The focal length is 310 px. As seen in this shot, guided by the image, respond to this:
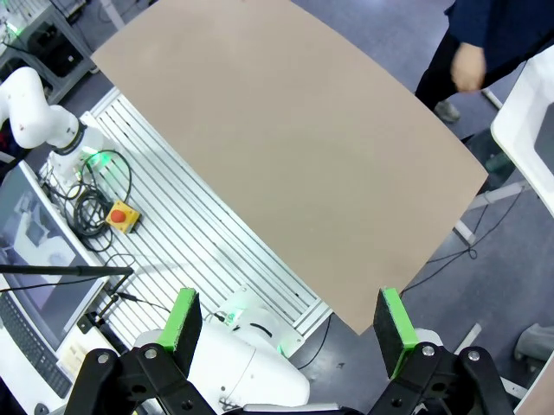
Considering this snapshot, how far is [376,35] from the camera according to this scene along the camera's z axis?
184.6cm

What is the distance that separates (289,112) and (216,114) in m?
0.194

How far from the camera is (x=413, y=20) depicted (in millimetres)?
1877

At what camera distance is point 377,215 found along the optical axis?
2.497 feet

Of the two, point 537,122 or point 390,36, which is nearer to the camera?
point 537,122

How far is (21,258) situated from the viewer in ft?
2.691

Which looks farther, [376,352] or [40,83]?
[376,352]

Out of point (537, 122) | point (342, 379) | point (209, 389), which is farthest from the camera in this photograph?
point (342, 379)

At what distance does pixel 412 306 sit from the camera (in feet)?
5.206

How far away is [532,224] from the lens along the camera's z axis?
1.642 m

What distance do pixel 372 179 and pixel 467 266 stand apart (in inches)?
50.35

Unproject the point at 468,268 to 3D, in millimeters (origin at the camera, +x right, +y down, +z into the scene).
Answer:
(1125, 319, 1610)

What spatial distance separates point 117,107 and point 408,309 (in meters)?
1.685

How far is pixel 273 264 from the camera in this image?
878 mm

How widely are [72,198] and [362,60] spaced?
99.9 cm

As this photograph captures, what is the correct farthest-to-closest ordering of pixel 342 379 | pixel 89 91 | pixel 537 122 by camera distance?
pixel 89 91, pixel 342 379, pixel 537 122

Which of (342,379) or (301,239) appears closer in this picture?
(301,239)

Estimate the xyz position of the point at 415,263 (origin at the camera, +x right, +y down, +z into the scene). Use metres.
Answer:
(0.346, 0.124, 0.743)

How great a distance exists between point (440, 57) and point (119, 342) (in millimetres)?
1658

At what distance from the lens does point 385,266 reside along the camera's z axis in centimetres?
74.2

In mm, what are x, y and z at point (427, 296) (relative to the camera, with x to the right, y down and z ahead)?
(833, 463, 1592)

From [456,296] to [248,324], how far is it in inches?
56.63

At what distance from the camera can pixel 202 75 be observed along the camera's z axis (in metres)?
0.818
